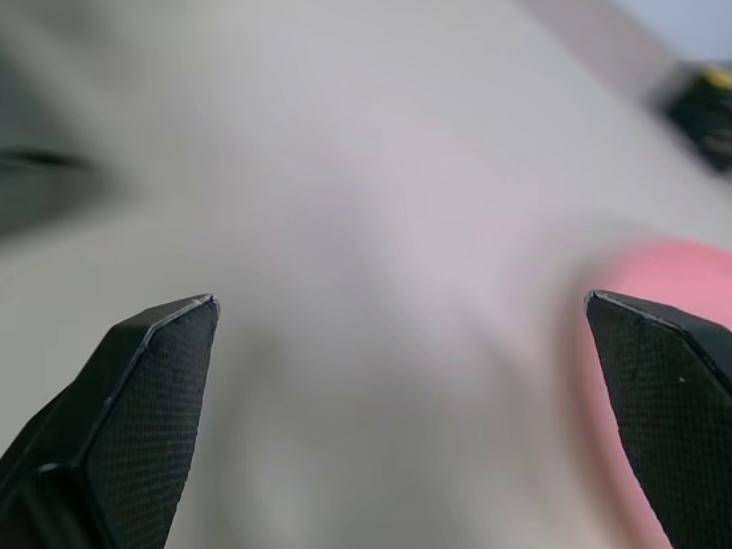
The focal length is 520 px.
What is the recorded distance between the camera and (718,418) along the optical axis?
0.07 meters

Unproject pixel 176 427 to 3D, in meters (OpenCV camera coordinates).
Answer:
(-0.029, 0.023, 0.078)

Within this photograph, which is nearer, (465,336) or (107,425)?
(107,425)

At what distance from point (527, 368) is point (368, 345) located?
64 mm

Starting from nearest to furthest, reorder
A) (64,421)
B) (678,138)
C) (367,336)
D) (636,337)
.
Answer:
(64,421), (636,337), (367,336), (678,138)

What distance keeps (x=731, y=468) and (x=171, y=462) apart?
0.07 meters

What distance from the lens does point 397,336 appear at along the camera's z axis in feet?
0.60

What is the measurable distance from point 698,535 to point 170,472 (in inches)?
2.85

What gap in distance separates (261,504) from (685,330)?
97 millimetres

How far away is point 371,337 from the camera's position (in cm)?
17.8

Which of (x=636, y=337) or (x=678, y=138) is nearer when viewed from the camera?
(x=636, y=337)

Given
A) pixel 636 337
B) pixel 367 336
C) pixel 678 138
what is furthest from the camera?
pixel 678 138

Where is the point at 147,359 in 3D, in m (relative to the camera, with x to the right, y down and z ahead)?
(-0.029, 0.011, 0.070)

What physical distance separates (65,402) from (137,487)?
14 millimetres

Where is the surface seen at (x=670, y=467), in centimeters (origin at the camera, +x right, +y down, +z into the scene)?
(4.3, 2.8, 7.5)

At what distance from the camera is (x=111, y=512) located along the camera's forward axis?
6.0 cm

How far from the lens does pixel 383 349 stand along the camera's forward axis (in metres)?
0.18

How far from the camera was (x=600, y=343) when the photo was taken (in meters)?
0.10

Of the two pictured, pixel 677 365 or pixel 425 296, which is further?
pixel 425 296

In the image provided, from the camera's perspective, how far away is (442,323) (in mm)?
197

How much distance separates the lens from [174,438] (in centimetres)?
7.7

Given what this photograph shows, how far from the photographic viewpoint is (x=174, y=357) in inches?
3.07

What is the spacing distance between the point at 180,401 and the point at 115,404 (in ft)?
0.06
